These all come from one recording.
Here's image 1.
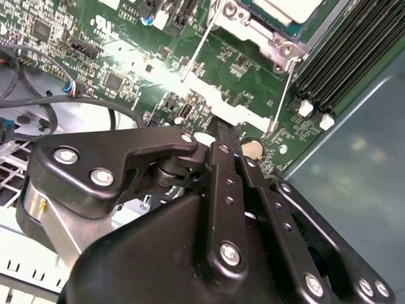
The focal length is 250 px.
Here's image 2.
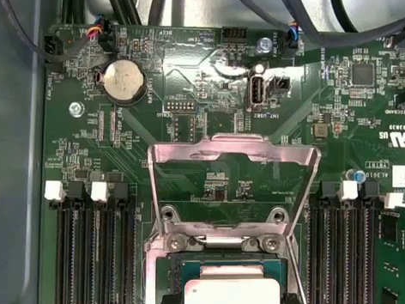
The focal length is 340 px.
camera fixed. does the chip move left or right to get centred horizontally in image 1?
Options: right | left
right
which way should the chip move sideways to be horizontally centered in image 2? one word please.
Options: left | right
left
